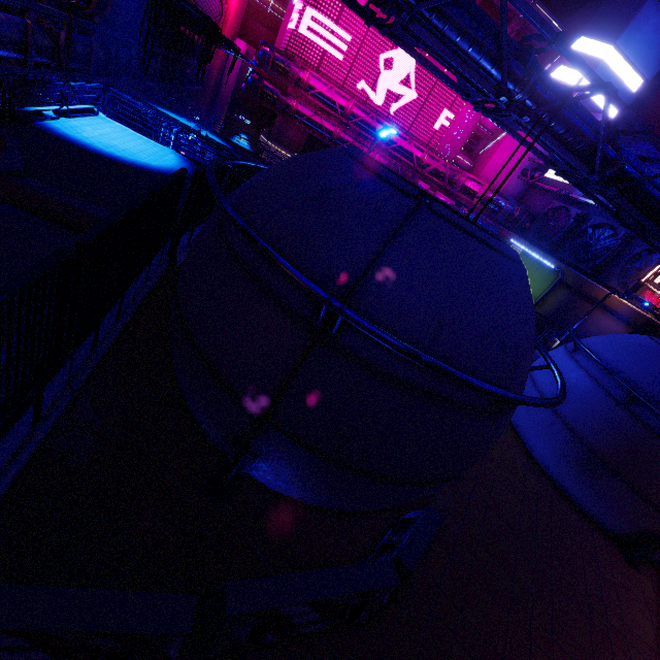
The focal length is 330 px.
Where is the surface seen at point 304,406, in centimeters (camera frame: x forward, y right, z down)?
(439, -34, 102)

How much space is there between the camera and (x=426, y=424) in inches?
177

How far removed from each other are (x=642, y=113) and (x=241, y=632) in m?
53.1

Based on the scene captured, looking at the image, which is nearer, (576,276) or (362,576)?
(362,576)

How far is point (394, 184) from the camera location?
4.82 metres

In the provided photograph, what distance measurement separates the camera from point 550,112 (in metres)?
11.1

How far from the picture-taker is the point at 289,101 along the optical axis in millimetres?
33125

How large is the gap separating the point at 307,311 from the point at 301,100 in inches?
1447

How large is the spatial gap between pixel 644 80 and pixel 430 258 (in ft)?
158

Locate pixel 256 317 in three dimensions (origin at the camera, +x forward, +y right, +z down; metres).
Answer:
(4.43, -0.99, -0.17)

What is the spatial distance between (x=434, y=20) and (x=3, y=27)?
580 inches

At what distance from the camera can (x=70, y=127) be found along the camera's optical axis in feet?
40.5

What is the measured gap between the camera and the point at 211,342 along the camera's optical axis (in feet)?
15.8

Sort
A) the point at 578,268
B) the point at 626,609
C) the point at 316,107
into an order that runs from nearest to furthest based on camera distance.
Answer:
the point at 626,609 < the point at 578,268 < the point at 316,107

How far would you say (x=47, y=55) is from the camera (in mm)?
13891

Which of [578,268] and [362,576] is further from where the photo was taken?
[578,268]

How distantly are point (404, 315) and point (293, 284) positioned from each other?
1487 millimetres

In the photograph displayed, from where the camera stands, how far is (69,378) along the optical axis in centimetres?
501

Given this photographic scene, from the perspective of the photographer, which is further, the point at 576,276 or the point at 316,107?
the point at 316,107

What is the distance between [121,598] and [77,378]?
3378mm

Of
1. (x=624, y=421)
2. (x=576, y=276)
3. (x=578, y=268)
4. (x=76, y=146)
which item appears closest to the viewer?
(x=624, y=421)

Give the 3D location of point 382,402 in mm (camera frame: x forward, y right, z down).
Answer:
(4301, 679, 948)

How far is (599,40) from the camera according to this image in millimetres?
31641
